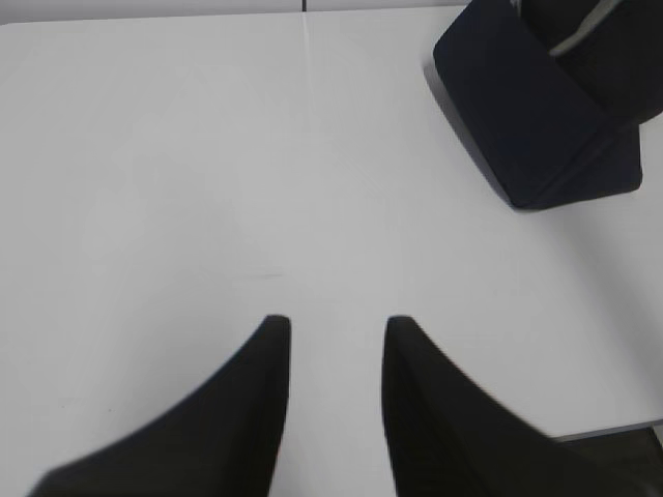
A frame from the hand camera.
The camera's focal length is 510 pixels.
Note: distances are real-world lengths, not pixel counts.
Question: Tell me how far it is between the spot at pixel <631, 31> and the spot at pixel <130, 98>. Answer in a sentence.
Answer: The real-world distance between the spot at pixel <631, 31> and the spot at pixel <130, 98> is approximately 48.3 cm.

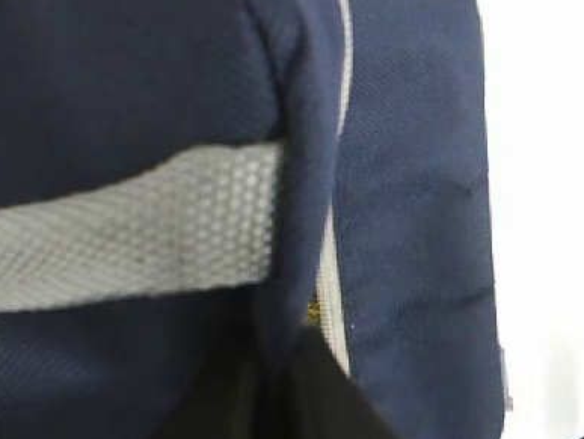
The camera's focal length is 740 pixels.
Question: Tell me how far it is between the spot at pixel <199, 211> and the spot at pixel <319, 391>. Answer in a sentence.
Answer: The real-world distance between the spot at pixel <199, 211> and the spot at pixel <319, 391> is approximately 2.9 cm.

